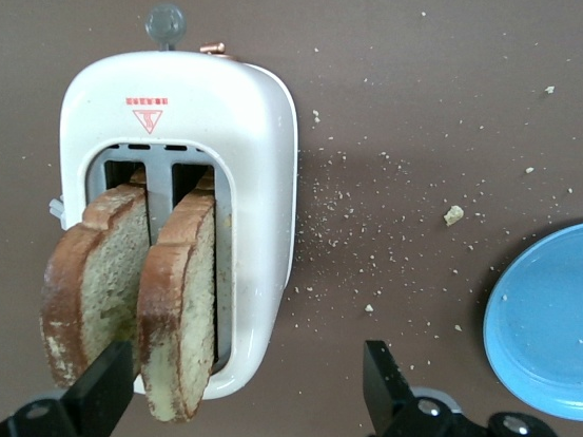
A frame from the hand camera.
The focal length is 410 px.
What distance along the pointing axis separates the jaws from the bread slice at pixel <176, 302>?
1.3 cm
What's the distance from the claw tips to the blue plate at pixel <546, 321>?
35.1 cm
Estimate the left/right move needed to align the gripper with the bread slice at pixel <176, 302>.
3.2 cm to the left
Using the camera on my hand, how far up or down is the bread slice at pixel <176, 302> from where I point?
1.6 cm up
